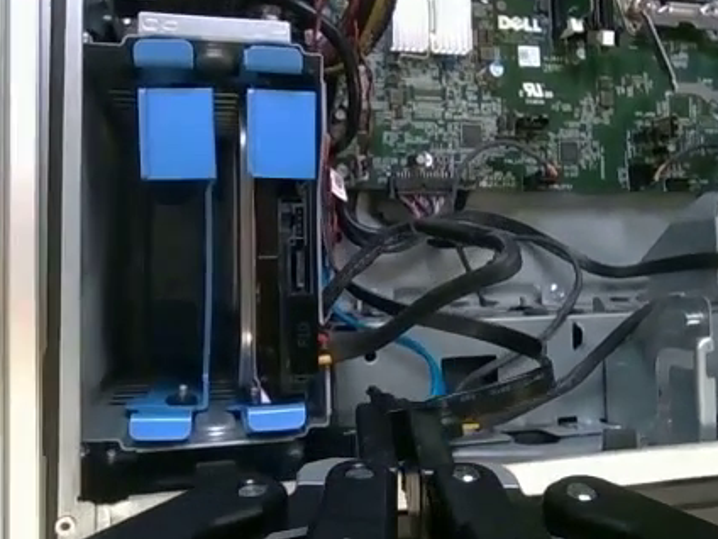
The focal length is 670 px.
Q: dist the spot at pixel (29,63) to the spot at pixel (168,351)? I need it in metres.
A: Close to 0.161 metres.
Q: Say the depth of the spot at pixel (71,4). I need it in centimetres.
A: Close to 16.8 centimetres.
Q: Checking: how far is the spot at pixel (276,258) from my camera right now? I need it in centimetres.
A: Somewhere near 19.8 centimetres.
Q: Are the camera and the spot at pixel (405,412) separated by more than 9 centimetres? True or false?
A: True
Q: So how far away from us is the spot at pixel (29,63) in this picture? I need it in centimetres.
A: Approximately 32.5 centimetres.
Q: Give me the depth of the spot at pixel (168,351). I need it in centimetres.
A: About 31.9 centimetres.
